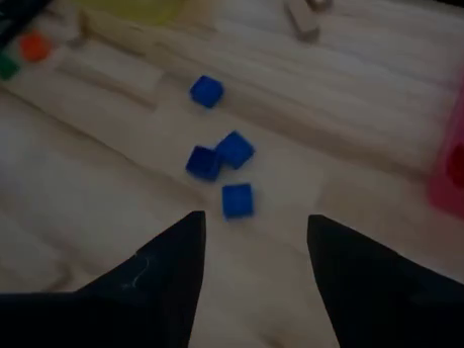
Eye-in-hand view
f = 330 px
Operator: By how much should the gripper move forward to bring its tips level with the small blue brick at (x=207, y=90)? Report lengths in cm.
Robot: approx. 32.9 cm
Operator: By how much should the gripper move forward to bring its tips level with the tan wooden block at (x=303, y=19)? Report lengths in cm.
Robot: approx. 40.9 cm
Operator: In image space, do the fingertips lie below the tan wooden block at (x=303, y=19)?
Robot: yes
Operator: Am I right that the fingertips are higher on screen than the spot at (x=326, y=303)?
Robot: yes
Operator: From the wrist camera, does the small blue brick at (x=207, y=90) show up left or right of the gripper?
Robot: left
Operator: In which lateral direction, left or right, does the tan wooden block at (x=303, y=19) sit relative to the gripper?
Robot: right
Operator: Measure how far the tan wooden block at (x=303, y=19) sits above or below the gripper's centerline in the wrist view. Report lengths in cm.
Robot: 8.8 cm up
